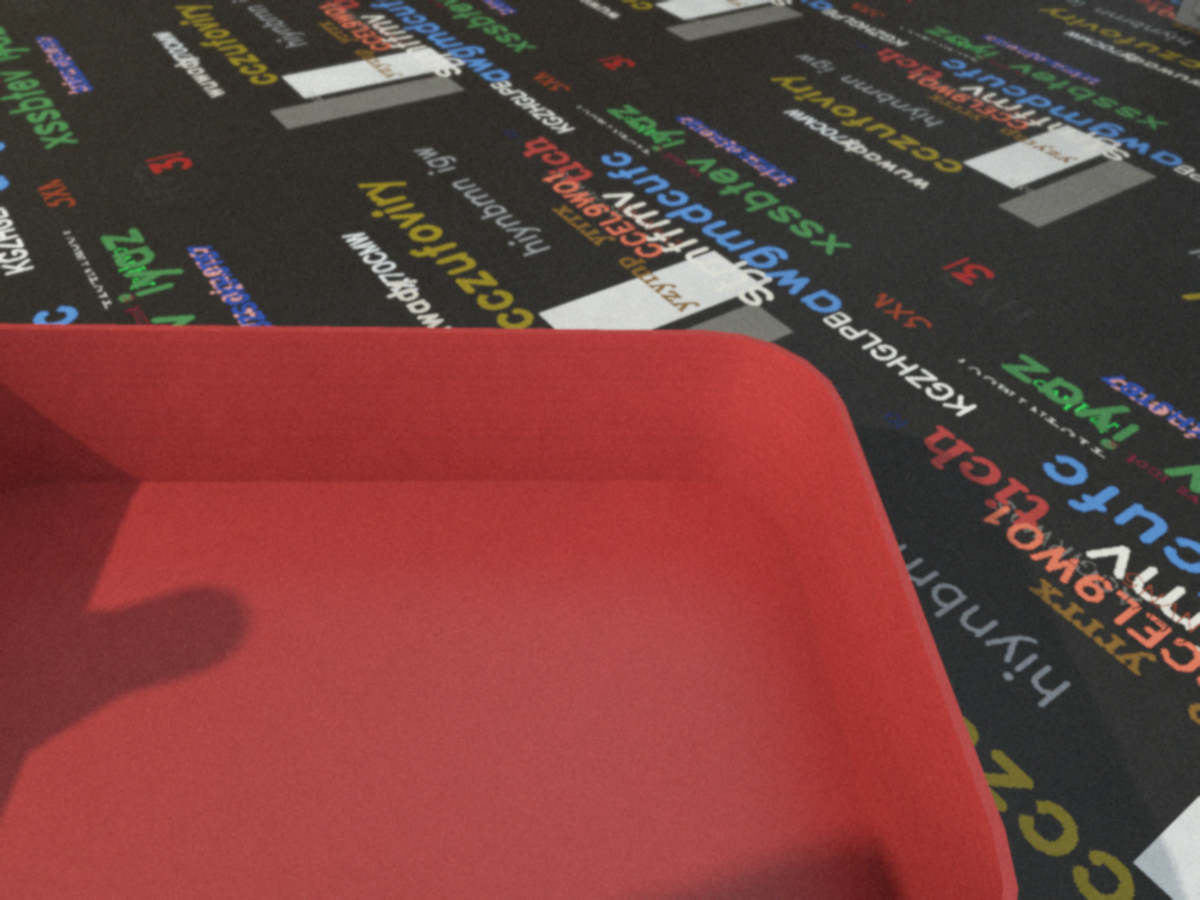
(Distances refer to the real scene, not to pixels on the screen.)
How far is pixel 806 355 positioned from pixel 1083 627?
159 millimetres

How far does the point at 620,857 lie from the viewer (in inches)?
9.80

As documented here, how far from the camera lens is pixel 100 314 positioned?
1.348 feet

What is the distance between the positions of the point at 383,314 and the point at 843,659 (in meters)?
0.252

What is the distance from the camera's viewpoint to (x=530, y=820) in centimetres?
25.5

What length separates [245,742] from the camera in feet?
0.875

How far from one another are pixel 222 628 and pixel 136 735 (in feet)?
0.129

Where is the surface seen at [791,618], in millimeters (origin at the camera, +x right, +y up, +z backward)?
(62, -55, -309)

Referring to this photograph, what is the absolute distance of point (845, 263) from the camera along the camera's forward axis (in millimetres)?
475

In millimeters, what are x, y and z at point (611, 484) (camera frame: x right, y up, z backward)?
(4, -13, -349)

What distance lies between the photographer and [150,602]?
299 millimetres

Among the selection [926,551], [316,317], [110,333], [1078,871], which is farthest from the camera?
[316,317]

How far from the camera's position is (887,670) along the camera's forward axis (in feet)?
0.804

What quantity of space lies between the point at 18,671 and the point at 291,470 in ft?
0.335

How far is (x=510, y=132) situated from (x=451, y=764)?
0.403 m

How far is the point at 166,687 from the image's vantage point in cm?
27.8

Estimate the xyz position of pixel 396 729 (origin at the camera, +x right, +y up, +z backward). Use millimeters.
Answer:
(-58, -80, -272)

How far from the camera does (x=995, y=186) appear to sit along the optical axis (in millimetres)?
544

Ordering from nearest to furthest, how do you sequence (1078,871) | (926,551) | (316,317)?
(1078,871), (926,551), (316,317)

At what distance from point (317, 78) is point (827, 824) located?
53.6 cm

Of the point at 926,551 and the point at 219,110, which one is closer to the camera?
the point at 926,551

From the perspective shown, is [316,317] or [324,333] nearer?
[324,333]
